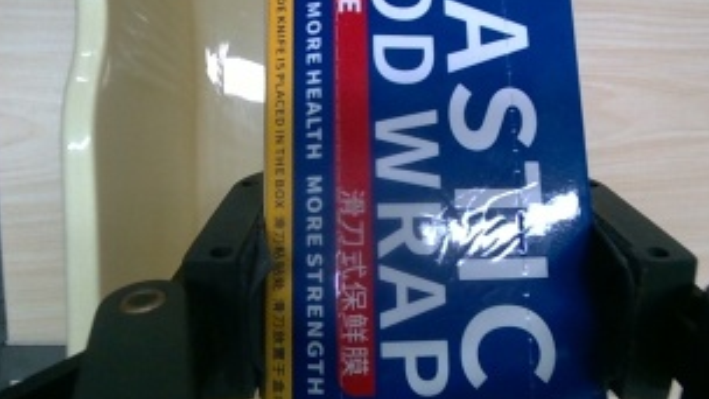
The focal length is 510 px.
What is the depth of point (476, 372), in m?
0.080
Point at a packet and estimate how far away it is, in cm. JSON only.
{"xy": [430, 325], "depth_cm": 8.1}
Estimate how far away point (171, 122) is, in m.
0.252
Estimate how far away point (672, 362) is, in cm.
7.6
